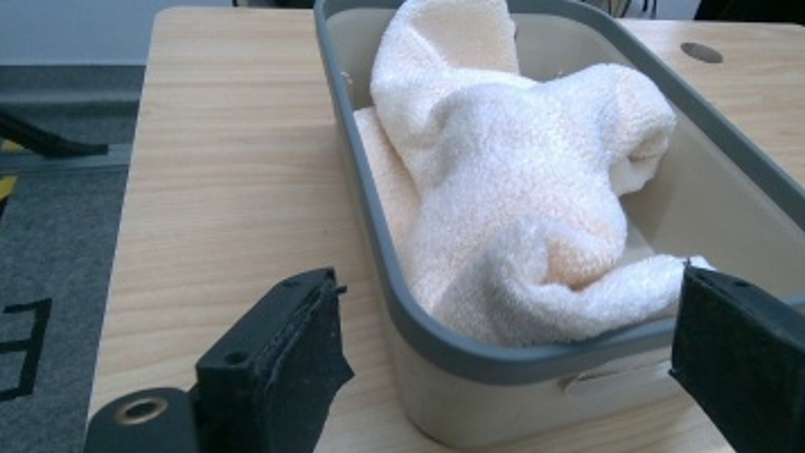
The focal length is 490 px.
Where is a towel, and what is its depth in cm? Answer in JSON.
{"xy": [522, 192], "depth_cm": 18.0}
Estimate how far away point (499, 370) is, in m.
0.138
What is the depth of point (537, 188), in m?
0.181
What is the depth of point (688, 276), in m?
0.095
